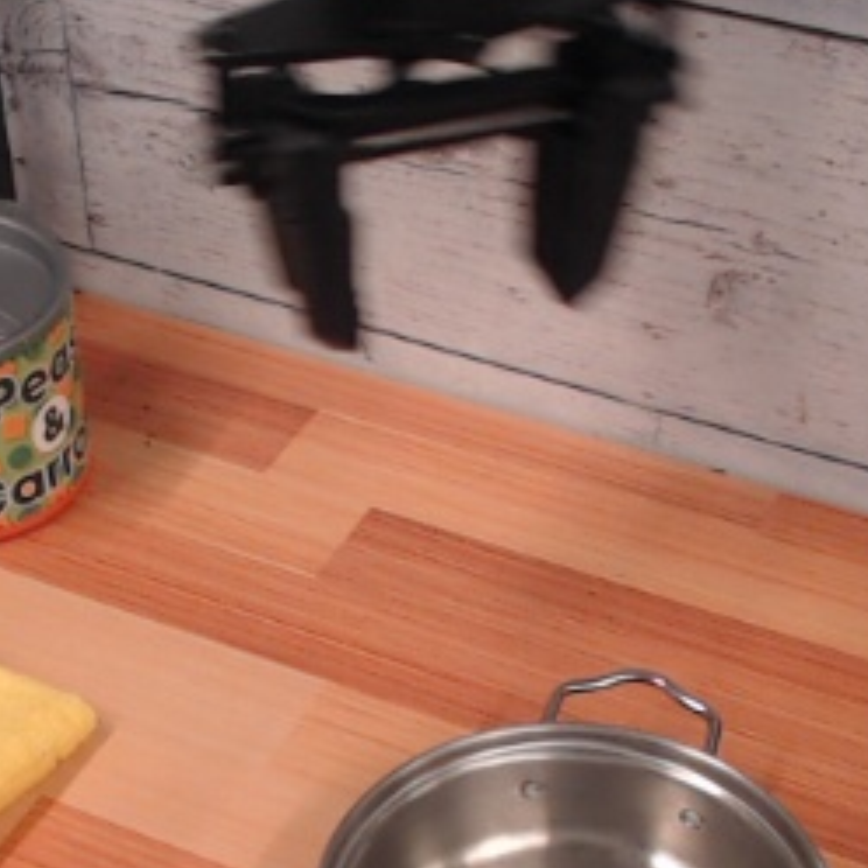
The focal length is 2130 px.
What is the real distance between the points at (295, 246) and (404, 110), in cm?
3.4
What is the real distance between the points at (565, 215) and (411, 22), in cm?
6.4
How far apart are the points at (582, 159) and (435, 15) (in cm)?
4.8
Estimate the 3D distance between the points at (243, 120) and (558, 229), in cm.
7.8
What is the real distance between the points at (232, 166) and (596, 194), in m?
0.077
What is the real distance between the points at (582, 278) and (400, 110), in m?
0.058
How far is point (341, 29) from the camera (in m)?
0.407
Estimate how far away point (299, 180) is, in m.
0.414
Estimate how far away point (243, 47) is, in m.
0.402
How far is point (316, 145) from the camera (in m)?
0.410
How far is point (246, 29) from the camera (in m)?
0.407
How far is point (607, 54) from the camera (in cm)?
42.7
